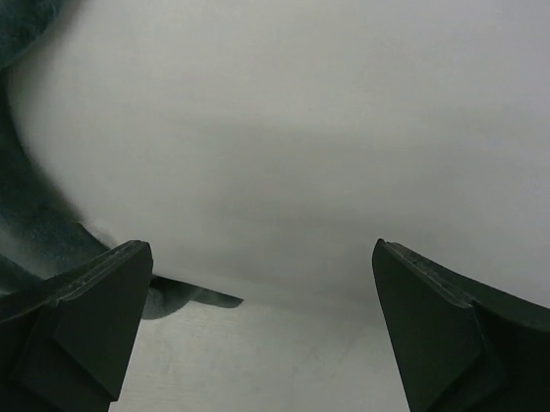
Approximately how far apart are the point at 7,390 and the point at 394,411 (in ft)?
1.36

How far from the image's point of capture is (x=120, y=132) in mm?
194

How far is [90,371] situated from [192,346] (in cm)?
30.6

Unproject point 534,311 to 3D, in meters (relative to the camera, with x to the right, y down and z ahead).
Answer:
(0.053, 0.022, 0.080)

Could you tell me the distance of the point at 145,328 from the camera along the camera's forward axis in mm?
382

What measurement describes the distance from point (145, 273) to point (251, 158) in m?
0.08

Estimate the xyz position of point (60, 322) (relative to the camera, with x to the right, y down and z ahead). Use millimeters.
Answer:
(-47, 26, 83)

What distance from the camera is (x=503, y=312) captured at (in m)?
0.08

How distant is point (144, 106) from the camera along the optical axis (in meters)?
0.19

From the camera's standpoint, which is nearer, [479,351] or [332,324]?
[479,351]

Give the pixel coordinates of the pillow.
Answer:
(293, 127)

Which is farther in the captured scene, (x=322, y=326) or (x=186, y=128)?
(x=322, y=326)

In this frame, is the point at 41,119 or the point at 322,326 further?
the point at 322,326

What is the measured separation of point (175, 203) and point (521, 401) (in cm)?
17.8

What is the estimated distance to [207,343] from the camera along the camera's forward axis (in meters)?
0.39

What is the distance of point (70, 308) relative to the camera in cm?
8.7

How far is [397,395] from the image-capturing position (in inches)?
15.77

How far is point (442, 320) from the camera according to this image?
0.10m
